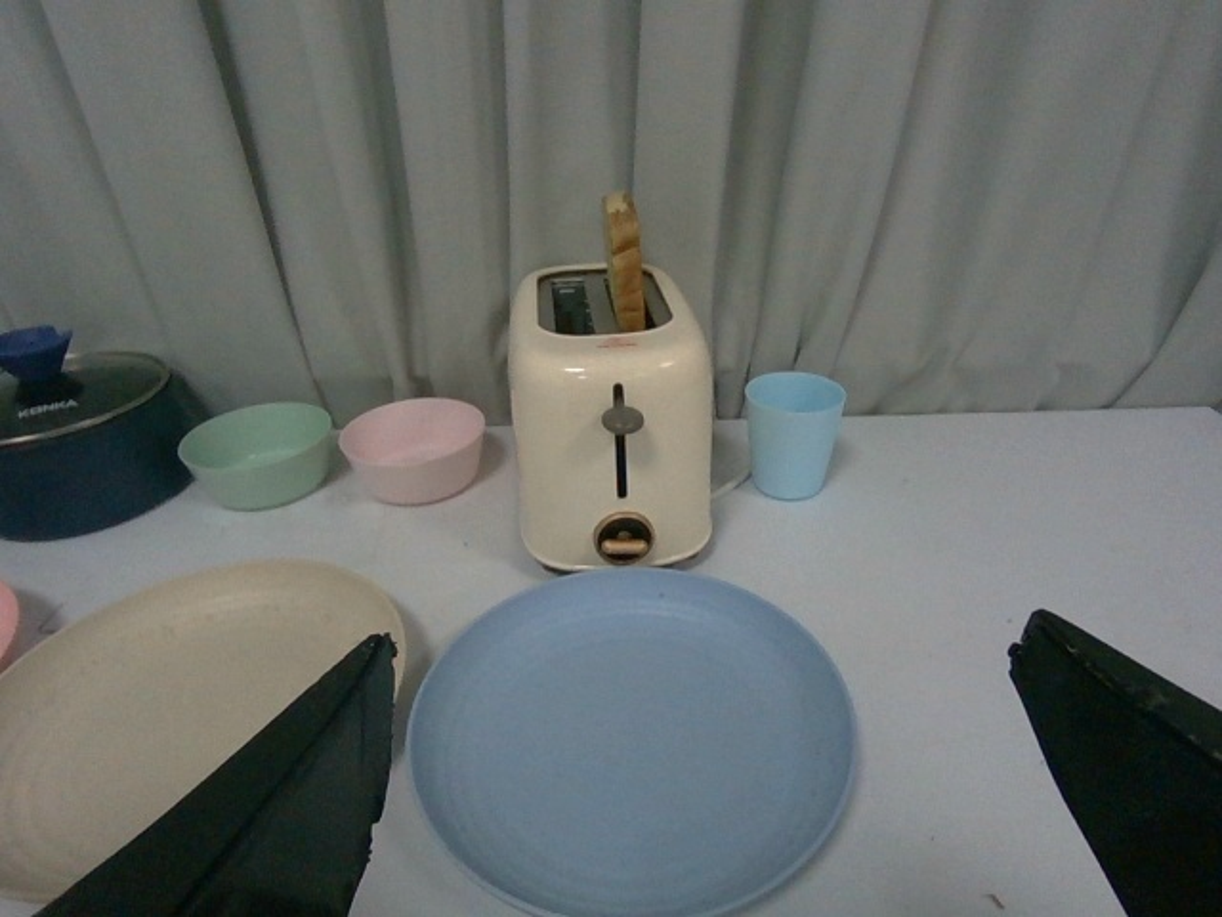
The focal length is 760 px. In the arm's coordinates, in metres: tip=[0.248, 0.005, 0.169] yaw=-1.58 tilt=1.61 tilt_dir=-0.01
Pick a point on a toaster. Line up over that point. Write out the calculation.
Toaster: pixel (608, 402)
Spot straight below the gripper: below the image
Error right in the image ≈ -0.015 m
Error up in the image ≈ 0.343 m
Image right, in the arm's axes = (cos(yaw), sin(yaw)) = (cos(-1.58), sin(-1.58)) = (-0.009, -1.000)
Image up, in the arm's axes = (-sin(yaw), cos(yaw)) = (1.000, -0.009)
Move = error right × image right + error up × image up = -0.015 × (-0.009, -1.000) + 0.343 × (1.000, -0.009) = (0.343, 0.012) m
New position = tip + move = (0.248, 0.005) + (0.343, 0.012) = (0.591, 0.017) m
Length of the move = √(0.343² + 0.012²) = 0.343 m
Lined up to begin with (within 0.02 m)? 0.343 ≥ 0.02, so no
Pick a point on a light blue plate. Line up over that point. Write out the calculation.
Light blue plate: pixel (631, 740)
Spot straight below the gripper: below the image
Error right in the image ≈ -0.006 m
Error up in the image ≈ 0.210 m
Image right, in the arm's axes = (cos(yaw), sin(yaw)) = (cos(-1.58), sin(-1.58)) = (-0.009, -1.000)
Image up, in the arm's axes = (-sin(yaw), cos(yaw)) = (1.000, -0.009)
Move = error right × image right + error up × image up = -0.006 × (-0.009, -1.000) + 0.210 × (1.000, -0.009) = (0.210, 0.004) m
New position = tip + move = (0.248, 0.005) + (0.210, 0.004) = (0.458, 0.009) m
Length of the move = √(0.210² + 0.004²) = 0.210 m
Lined up to begin with (within 0.02 m)? 0.210 ≥ 0.02, so no
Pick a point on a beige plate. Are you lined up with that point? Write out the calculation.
Beige plate: pixel (125, 707)
Spot straight below the gripper: below the image
Error right in the image ≈ -0.292 m
Error up in the image ≈ 0.235 m
Image right, in the arm's axes = (cos(yaw), sin(yaw)) = (cos(-1.58), sin(-1.58)) = (-0.009, -1.000)
Image up, in the arm's axes = (-sin(yaw), cos(yaw)) = (1.000, -0.009)
Move = error right × image right + error up × image up = -0.292 × (-0.009, -1.000) + 0.235 × (1.000, -0.009) = (0.238, 0.290) m
New position = tip + move = (0.248, 0.005) + (0.238, 0.290) = (0.486, 0.295) m
Length of the move = √(0.238² + 0.290²) = 0.375 m
Lined up (within 0.02 m)? 0.375 ≥ 0.02, so no
